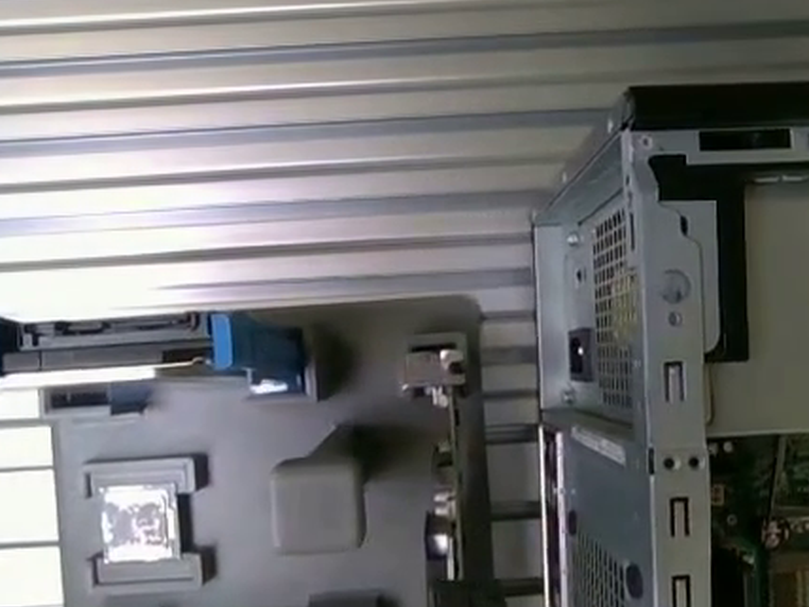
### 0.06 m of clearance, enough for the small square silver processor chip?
yes

